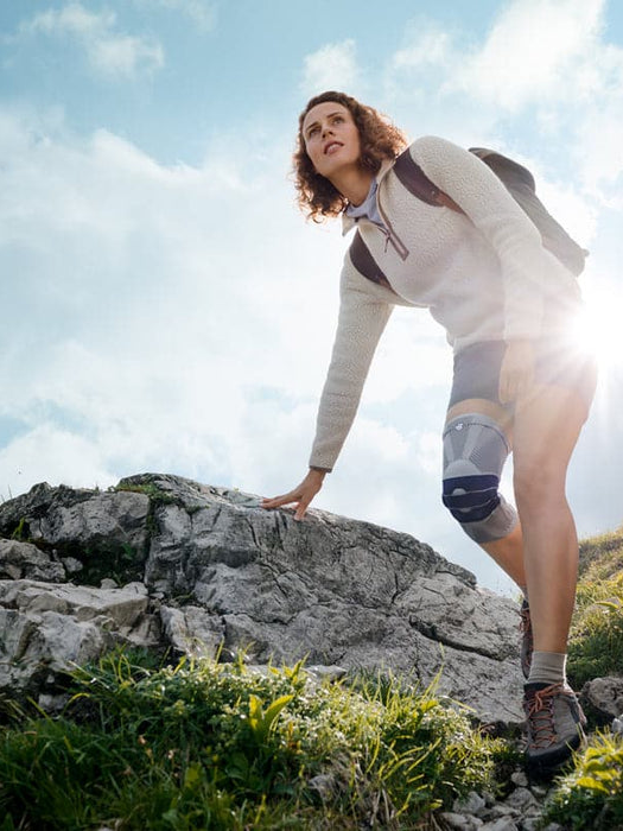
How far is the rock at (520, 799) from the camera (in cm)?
303.9
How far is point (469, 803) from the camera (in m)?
2.898
